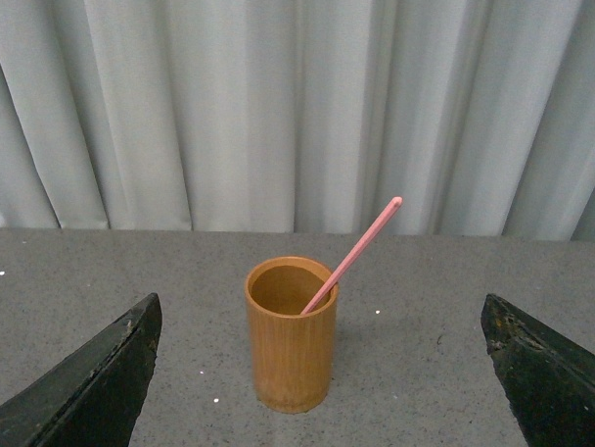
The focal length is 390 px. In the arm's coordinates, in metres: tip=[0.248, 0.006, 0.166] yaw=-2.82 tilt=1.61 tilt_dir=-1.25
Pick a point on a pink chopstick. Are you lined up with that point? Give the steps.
Pink chopstick: pixel (393, 206)
Where the gripper would land if lowered vertically: below the image
Offset right in the image ≈ 0.075 m
Offset up in the image ≈ 0.190 m
Image right, in the arm's axes = (cos(yaw), sin(yaw)) = (cos(-2.82), sin(-2.82)) = (-0.949, -0.316)
Image up, in the arm's axes = (-sin(yaw), cos(yaw)) = (0.316, -0.949)
Move = offset right × image right + offset up × image up = 0.075 × (-0.949, -0.316) + 0.190 × (0.316, -0.949) = (-0.011, -0.204) m
Goal = tip + move = (0.248, 0.006) + (-0.011, -0.204) = (0.237, -0.198) m
Length of the move = √((-0.011)² + (-0.204)²) = 0.204 m
Lined up (within 0.02 m)? 0.204 ≥ 0.02, so no
